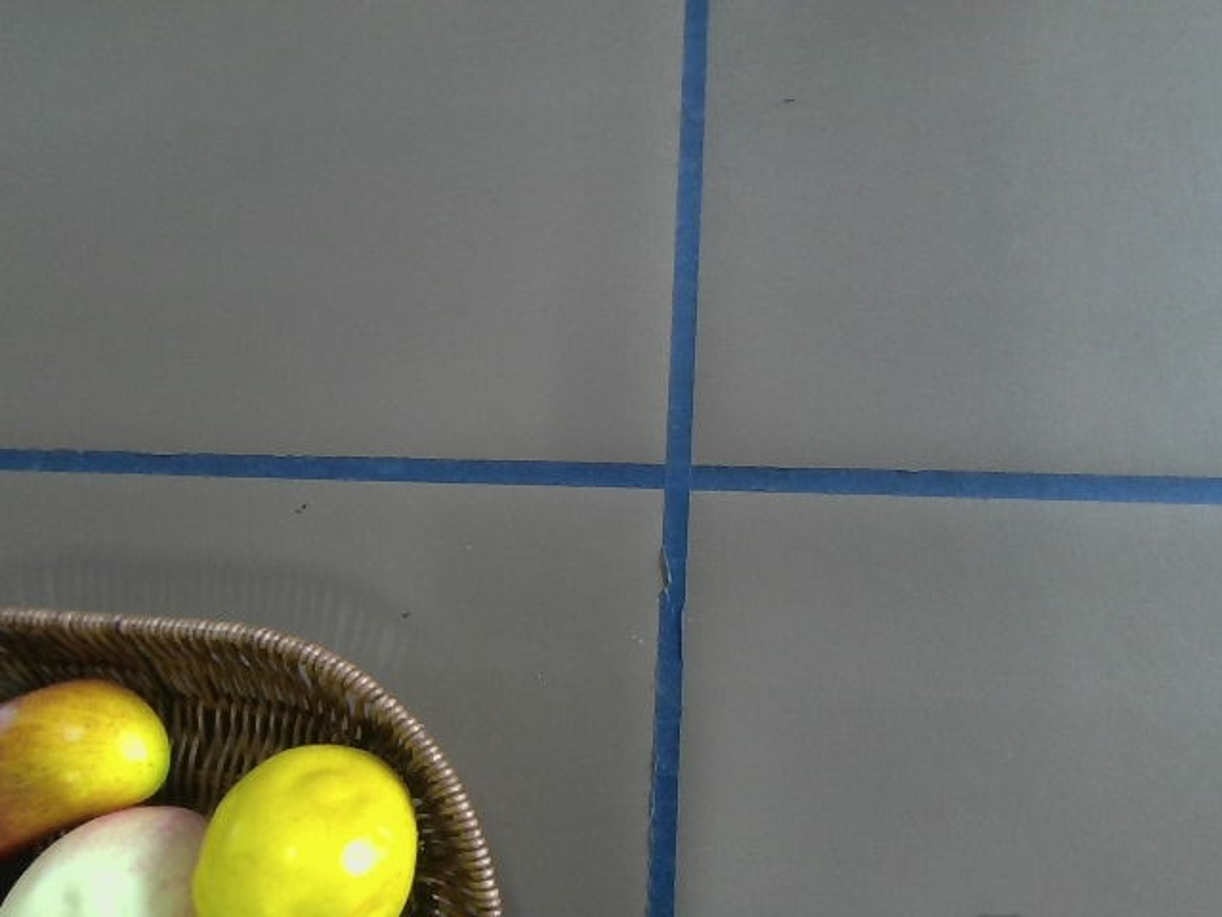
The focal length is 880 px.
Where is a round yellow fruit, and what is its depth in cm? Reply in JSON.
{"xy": [312, 835], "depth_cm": 28.0}
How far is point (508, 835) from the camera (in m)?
0.346
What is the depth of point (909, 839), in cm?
32.6
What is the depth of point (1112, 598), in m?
0.326
